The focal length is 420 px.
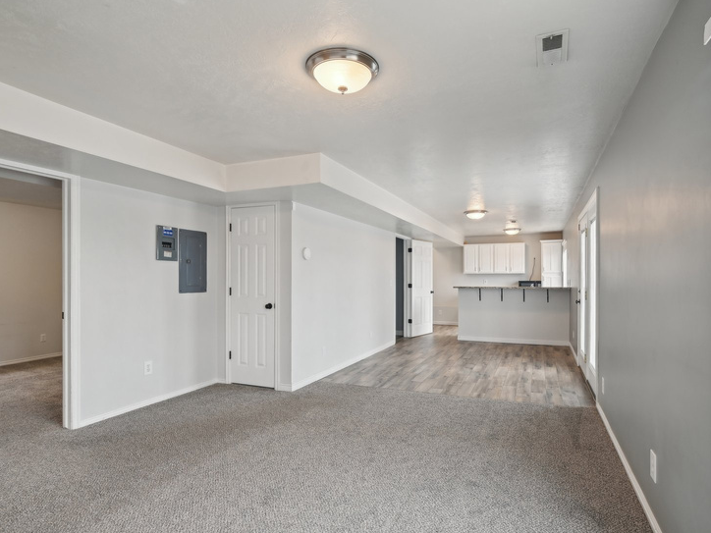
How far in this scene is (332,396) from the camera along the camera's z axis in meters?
4.41

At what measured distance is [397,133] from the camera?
3.19 m

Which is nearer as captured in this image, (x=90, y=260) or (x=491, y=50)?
(x=491, y=50)

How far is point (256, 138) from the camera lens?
3.35 metres

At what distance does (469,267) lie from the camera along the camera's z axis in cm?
947

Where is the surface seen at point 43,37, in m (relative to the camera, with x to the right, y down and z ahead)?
(-1.44, -1.06, 2.01)

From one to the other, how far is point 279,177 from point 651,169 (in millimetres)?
2897

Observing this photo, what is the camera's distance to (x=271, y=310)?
4690 mm

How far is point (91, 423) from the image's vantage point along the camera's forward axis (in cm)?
363

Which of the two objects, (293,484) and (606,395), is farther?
(606,395)

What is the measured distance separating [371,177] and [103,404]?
10.9 ft

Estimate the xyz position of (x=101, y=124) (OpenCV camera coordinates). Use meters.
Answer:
(-1.78, -1.00, 3.03)

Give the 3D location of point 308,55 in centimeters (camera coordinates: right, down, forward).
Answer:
(-23, -107, 212)

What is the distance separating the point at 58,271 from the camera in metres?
6.62

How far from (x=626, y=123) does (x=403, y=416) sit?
2.86 metres

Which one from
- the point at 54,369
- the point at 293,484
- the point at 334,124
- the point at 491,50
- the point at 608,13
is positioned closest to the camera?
the point at 608,13

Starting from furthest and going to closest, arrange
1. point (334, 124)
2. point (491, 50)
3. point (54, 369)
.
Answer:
point (54, 369) > point (334, 124) > point (491, 50)

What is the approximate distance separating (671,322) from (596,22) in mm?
1339

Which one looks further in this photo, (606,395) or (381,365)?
(381,365)

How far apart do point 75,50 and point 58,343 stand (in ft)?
19.6

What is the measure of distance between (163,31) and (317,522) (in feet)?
8.08

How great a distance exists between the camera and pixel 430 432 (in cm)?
334

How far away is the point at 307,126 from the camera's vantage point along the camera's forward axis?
308 centimetres
